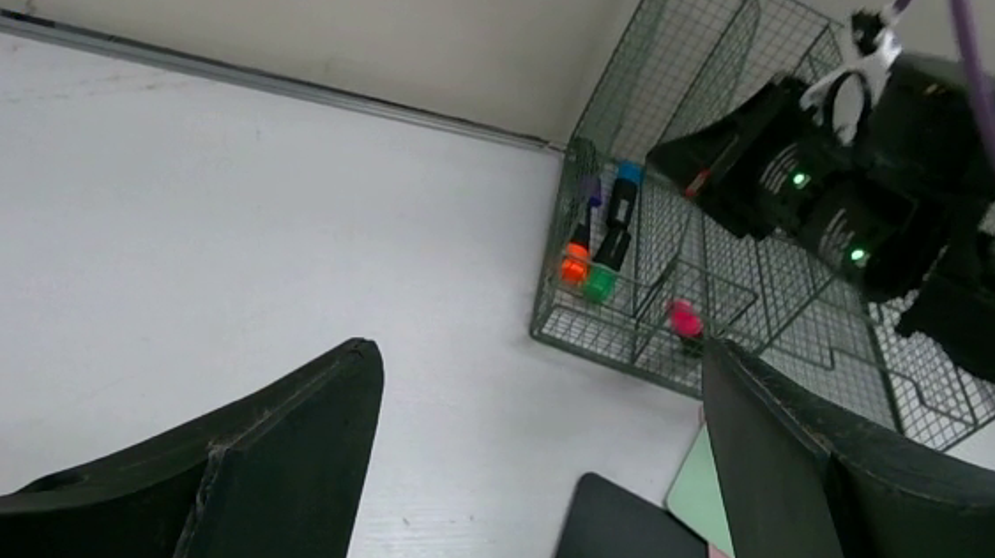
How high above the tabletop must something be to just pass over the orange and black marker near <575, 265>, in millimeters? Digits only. 23
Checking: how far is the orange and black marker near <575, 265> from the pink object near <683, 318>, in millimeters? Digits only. 117
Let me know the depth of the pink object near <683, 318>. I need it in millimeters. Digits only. 570
